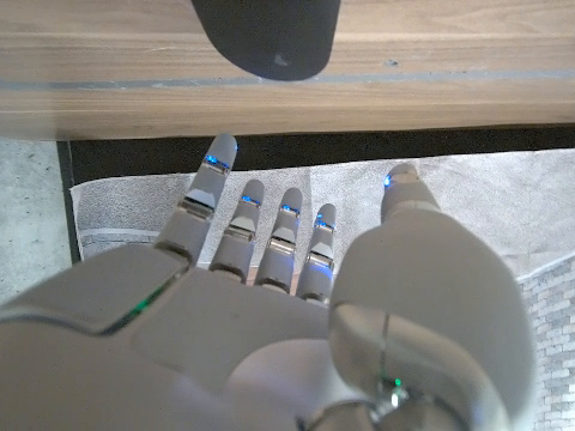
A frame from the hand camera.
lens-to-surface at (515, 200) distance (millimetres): 486
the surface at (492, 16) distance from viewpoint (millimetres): 193
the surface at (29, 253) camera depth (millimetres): 606
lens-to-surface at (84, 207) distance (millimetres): 498
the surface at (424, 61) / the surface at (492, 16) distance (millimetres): 72
